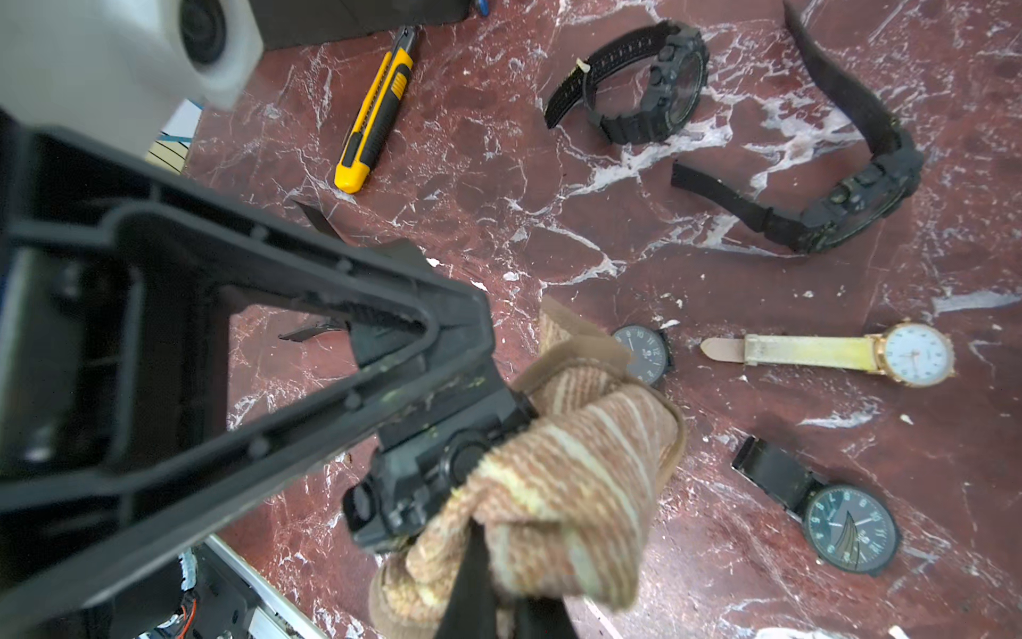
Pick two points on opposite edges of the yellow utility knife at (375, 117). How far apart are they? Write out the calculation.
Real size ≈ 16.1 cm
Endpoints: (343, 190), (416, 29)
Size in pixels = √((416 - 343)² + (190 - 29)²) = 177 px
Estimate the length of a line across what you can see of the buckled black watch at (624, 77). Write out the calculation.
Real size ≈ 8.9 cm
Endpoints: (576, 67), (699, 94)
Size in pixels = √((699 - 576)² + (94 - 67)²) = 126 px
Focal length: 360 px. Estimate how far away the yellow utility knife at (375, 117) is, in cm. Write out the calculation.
Distance from the camera = focal length · real size / size in pixels = 360 · 16.1 / 177 = 32.7 cm
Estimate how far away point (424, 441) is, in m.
0.075
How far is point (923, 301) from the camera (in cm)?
19.6
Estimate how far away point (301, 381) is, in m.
0.346
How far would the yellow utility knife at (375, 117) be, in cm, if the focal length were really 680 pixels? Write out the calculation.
Distance from the camera = focal length · real size / size in pixels = 680 · 16.1 / 177 = 61.9 cm
